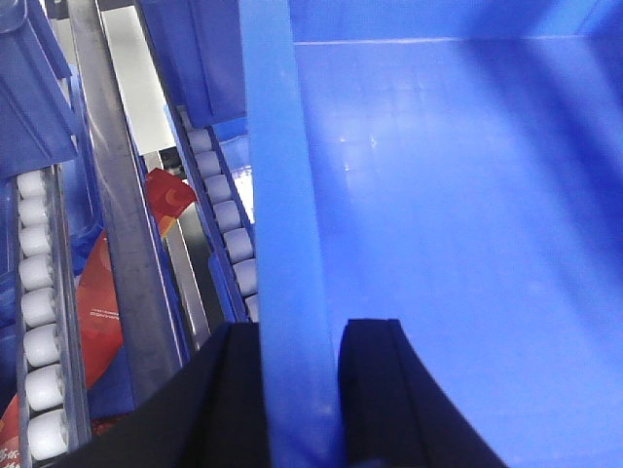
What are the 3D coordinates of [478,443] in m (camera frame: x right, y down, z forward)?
(0.027, 0.035, 0.073)

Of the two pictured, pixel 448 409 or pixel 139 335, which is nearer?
pixel 448 409

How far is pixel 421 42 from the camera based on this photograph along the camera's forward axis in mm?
354

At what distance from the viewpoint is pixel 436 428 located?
2.95 inches

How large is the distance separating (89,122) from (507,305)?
425 mm

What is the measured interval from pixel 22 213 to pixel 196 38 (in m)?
0.25

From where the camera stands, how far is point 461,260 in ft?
0.93

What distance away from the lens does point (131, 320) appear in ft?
1.24

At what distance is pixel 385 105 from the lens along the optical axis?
0.32 metres

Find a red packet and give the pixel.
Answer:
[103,292]

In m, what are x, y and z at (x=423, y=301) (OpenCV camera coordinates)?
(0.070, 0.050, 0.271)

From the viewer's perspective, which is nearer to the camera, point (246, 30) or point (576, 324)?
point (246, 30)

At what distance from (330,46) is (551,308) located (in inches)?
8.84

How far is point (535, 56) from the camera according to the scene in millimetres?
358

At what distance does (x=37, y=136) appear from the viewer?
0.48 m

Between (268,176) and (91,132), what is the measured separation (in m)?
0.41

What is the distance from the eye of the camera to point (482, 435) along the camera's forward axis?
24.2 centimetres

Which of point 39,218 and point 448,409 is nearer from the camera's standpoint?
point 448,409
